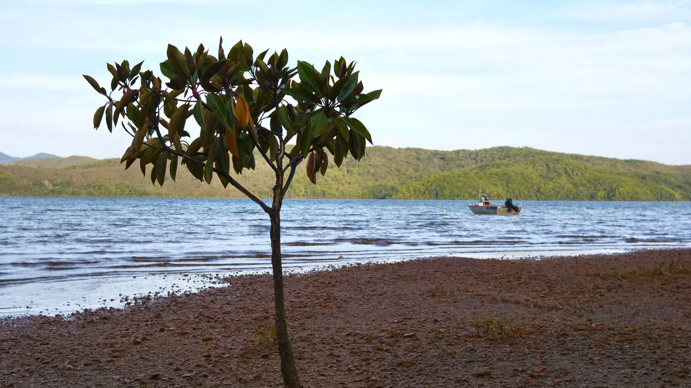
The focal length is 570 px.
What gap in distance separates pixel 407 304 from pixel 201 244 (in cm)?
1961

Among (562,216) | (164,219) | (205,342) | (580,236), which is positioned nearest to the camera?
(205,342)

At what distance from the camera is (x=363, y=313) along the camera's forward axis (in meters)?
9.28

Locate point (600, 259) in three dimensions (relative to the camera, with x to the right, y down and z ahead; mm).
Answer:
(8897, 2270, 20180)

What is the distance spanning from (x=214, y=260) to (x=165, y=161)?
1731 centimetres

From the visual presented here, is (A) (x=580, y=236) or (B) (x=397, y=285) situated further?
(A) (x=580, y=236)

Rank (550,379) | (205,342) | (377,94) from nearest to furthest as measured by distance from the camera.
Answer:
1. (377,94)
2. (550,379)
3. (205,342)

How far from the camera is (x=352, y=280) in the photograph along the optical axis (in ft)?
45.8

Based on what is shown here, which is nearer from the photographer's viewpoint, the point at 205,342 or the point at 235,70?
the point at 235,70

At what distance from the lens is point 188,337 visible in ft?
25.9

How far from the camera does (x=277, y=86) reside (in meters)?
3.77

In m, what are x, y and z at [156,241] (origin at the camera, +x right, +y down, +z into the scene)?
(-9.48, 2.38, 28.85)

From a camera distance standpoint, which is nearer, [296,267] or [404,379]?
[404,379]

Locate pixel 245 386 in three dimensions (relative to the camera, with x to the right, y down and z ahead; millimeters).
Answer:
(-996, 1921, 5768)

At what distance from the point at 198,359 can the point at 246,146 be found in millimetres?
3872

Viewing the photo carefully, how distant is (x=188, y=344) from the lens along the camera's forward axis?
296 inches

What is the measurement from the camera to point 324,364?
6.41 metres

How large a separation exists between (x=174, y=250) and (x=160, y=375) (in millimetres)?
18361

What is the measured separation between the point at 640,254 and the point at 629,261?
13.1 ft

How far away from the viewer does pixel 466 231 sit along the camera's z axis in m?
40.5

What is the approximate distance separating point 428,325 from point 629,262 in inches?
512

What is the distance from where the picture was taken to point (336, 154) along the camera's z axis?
360 centimetres

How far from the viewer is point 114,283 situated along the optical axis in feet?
47.9
